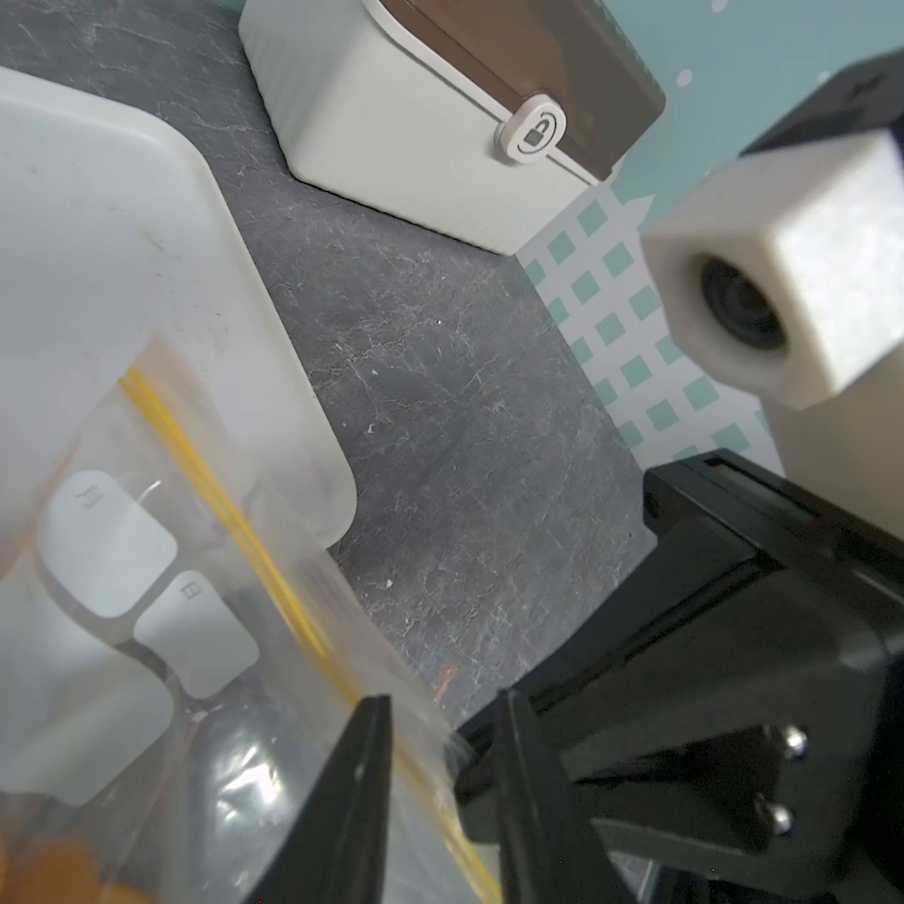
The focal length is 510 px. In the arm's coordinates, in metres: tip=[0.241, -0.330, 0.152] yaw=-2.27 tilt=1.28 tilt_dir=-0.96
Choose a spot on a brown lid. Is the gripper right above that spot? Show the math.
Brown lid: pixel (529, 48)
Going straight down, the gripper lands at: (177, 804)
Gap right in the picture ≈ 0.051 m
Gap up in the picture ≈ 0.416 m
Picture right, in the arm's axes = (cos(yaw), sin(yaw)) = (cos(-2.27), sin(-2.27)) = (-0.644, -0.765)
Picture up, in the arm's axes = (-sin(yaw), cos(yaw)) = (0.765, -0.644)
Move = gap right × picture right + gap up × picture up = 0.051 × (-0.644, -0.765) + 0.416 × (0.765, -0.644) = (0.285, -0.307) m
Goal = tip + move = (0.241, -0.330) + (0.285, -0.307) = (0.526, -0.637) m
Length of the move = √(0.285² + (-0.307)²) = 0.419 m
Lined up (within 0.02 m)? 0.419 ≥ 0.02, so no
